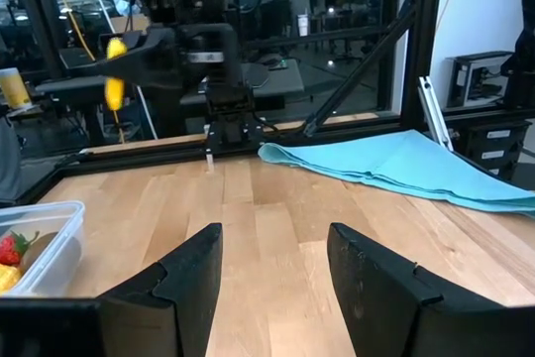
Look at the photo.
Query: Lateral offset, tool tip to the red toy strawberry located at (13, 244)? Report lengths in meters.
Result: Left 0.274 m.
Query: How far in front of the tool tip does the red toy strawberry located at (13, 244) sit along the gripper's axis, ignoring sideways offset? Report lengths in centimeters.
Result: Approximately 21.2 cm.
